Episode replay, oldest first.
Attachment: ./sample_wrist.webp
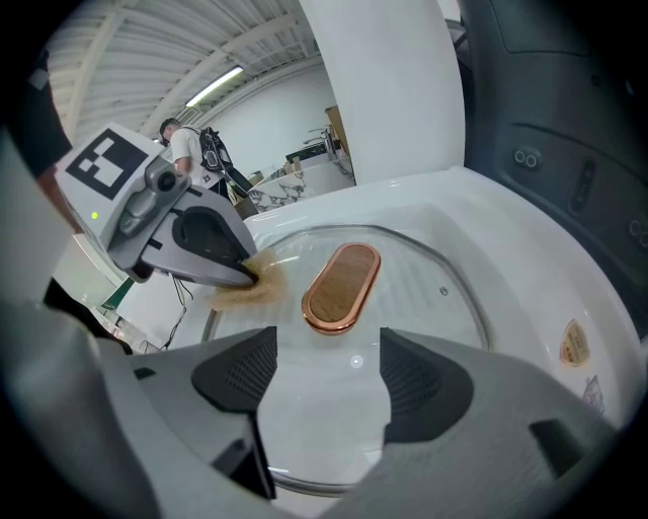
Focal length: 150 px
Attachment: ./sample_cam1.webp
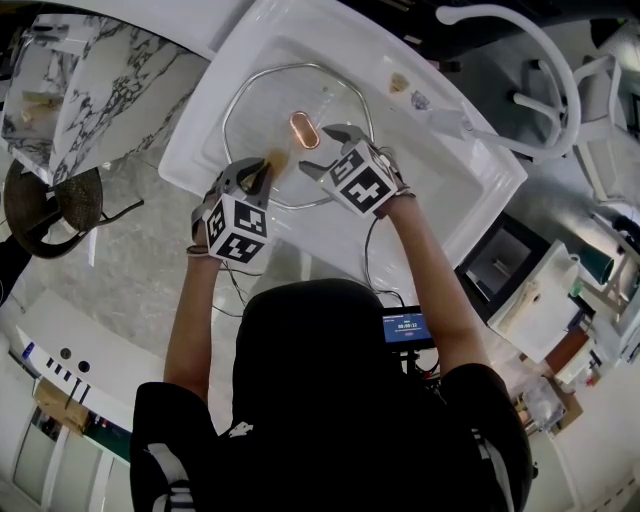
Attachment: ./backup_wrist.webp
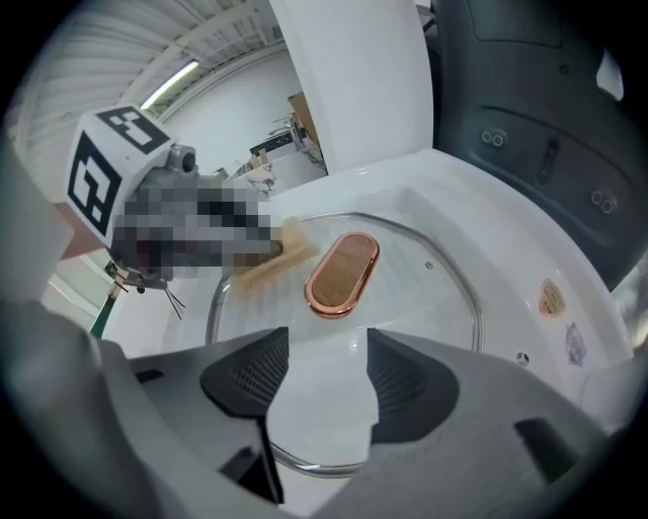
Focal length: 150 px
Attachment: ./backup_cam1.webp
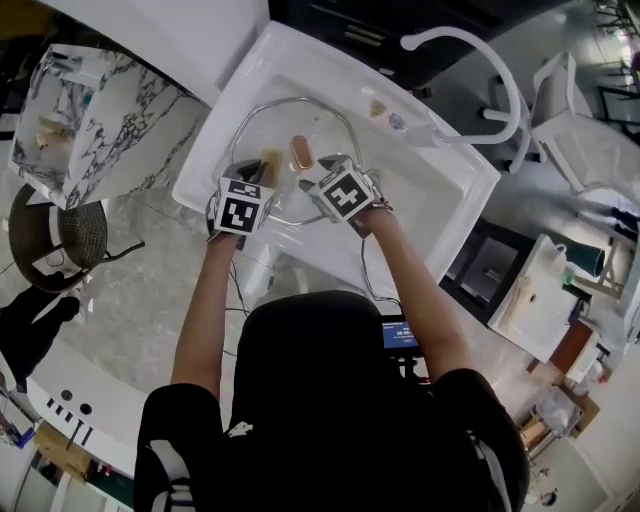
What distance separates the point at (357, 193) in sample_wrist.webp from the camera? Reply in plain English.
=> The camera's distance to the point at (357, 193) in sample_wrist.webp comes out to 26.6 centimetres.
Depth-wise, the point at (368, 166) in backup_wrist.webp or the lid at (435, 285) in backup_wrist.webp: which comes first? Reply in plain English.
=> Comparing how far the point at (368, 166) in backup_wrist.webp and the lid at (435, 285) in backup_wrist.webp are from the camera, the nearer is the lid at (435, 285) in backup_wrist.webp.
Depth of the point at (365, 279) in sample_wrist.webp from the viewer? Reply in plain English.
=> The point at (365, 279) in sample_wrist.webp appears at a camera distance of 9.9 centimetres.
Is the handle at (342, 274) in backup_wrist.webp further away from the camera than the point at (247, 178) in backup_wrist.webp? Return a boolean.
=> false
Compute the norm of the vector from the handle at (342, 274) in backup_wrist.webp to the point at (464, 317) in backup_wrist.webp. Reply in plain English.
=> Measured point to point, the handle at (342, 274) in backup_wrist.webp and the point at (464, 317) in backup_wrist.webp are 16.3 centimetres apart.
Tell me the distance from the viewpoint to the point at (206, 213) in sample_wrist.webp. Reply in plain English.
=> The point at (206, 213) in sample_wrist.webp has a depth from the camera of 12.2 centimetres.
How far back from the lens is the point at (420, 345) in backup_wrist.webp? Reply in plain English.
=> The depth of the point at (420, 345) in backup_wrist.webp is 6.3 centimetres.
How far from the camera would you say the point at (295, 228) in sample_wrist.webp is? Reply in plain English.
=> The range from the camera to the point at (295, 228) in sample_wrist.webp is 26.5 centimetres.
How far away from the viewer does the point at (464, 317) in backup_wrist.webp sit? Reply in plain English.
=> The point at (464, 317) in backup_wrist.webp sits 13.4 centimetres from the camera.
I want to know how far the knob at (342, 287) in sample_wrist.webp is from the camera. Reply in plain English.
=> The depth of the knob at (342, 287) in sample_wrist.webp is 9.6 centimetres.
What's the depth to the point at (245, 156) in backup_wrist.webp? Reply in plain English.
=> From where the picture was taken, the point at (245, 156) in backup_wrist.webp is about 304.5 centimetres away.
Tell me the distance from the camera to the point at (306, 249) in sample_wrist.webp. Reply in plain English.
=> The distance from the camera to the point at (306, 249) in sample_wrist.webp is 25.2 centimetres.
